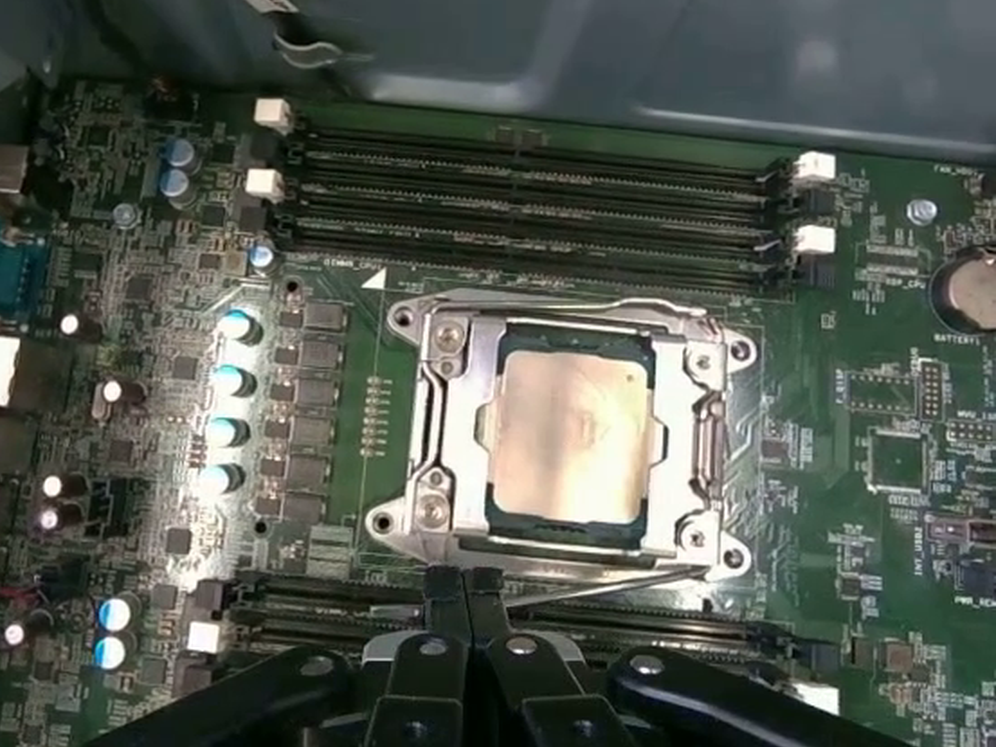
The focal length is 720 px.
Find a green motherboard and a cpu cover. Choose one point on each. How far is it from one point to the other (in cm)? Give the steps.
Green motherboard: pixel (116, 243), depth ≈ 20.2 cm
Cpu cover: pixel (458, 409), depth ≈ 19.0 cm
Difference across the image ≈ 10.6 cm
Depth difference = 20.2 - 19.0 = 1.2 cm
Total distance = sqrt(difference across the image^2 + depth difference^2) = sqrt(10.6^2 + 1.2^2) = 10.7 cm
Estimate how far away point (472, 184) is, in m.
0.203
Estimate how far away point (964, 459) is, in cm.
19.5
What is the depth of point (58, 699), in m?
0.183
